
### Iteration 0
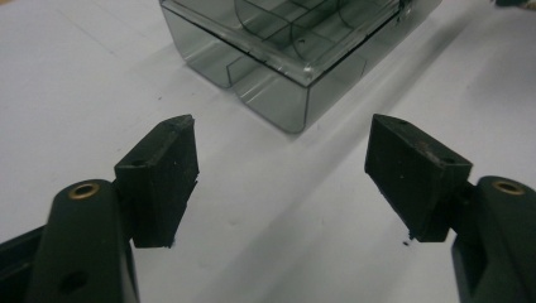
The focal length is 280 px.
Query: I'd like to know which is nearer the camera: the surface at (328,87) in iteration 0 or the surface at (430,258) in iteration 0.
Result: the surface at (430,258) in iteration 0

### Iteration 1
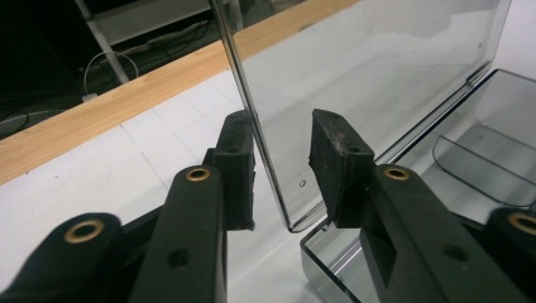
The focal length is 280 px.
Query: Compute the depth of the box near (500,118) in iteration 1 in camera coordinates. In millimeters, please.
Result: approximately 195mm

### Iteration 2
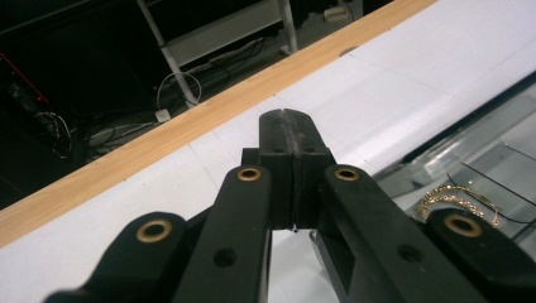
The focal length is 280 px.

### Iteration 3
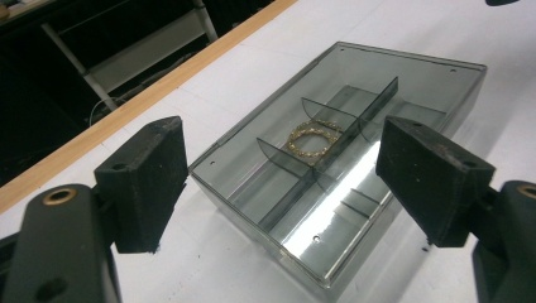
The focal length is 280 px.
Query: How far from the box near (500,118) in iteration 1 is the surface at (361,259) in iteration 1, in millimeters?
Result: approximately 149mm
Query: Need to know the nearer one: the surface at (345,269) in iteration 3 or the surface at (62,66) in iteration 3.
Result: the surface at (345,269) in iteration 3
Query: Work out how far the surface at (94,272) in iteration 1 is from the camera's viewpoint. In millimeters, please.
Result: approximately 50mm
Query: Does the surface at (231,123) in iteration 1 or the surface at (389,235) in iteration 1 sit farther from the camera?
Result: the surface at (231,123) in iteration 1
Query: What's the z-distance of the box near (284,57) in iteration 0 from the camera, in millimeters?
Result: approximately 133mm
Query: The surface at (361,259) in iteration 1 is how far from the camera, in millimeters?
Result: approximately 151mm
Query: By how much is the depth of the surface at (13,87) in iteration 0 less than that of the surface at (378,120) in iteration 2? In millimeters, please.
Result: 72mm
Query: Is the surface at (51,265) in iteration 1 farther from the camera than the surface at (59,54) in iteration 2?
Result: nope
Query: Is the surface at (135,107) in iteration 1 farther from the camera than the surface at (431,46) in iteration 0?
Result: yep
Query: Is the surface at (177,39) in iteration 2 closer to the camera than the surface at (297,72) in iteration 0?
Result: nope
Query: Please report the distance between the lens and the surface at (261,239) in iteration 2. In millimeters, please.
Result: approximately 57mm
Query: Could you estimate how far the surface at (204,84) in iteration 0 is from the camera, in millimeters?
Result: approximately 197mm
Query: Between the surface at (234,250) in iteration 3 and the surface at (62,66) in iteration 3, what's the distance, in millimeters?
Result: approximately 1509mm
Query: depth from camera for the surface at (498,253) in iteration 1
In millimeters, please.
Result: approximately 61mm
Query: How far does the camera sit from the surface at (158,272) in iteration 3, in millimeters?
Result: approximately 199mm
